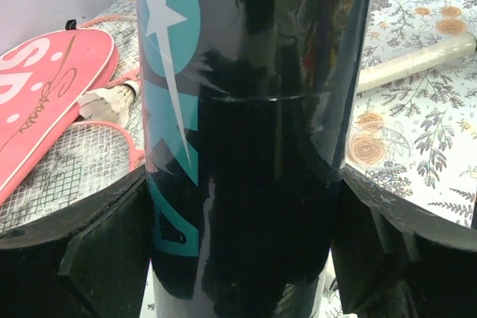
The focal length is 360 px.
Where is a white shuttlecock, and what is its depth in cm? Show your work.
Pixel: (105, 103)
Edges: (83, 95), (131, 104)
Span in pixels = √((131 − 83)² + (104 − 95)²) = 49 px
Actual span ≈ 6.2 cm
Distance = focal length × actual span / span in pixels = 360 × 6.2 / 49 = 45.6 cm
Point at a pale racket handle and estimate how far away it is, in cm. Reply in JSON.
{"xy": [458, 47], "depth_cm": 42.1}
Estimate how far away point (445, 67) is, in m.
0.450
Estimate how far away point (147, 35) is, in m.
0.086
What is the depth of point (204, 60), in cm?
7.9
